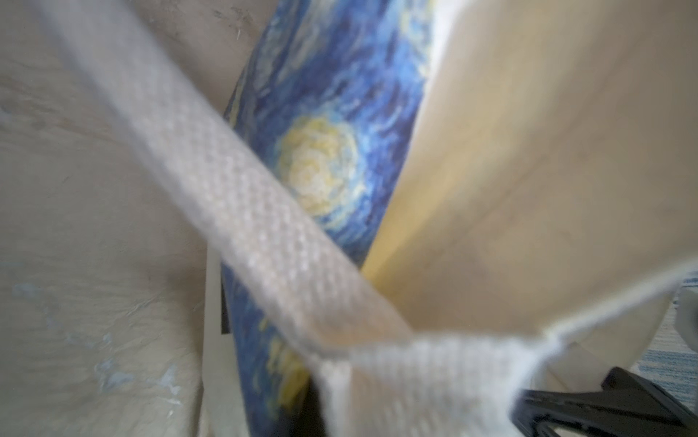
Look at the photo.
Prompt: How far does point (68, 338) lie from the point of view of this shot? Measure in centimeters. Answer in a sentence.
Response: The z-distance from the camera to point (68, 338) is 11.8 centimeters.

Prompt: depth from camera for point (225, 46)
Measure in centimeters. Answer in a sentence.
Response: The camera is separated from point (225, 46) by 20.8 centimeters.

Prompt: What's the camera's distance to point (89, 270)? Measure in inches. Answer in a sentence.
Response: Point (89, 270) has a depth from the camera of 5.0 inches.

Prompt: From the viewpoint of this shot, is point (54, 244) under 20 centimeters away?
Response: Yes.

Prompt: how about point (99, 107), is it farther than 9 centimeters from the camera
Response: Yes.

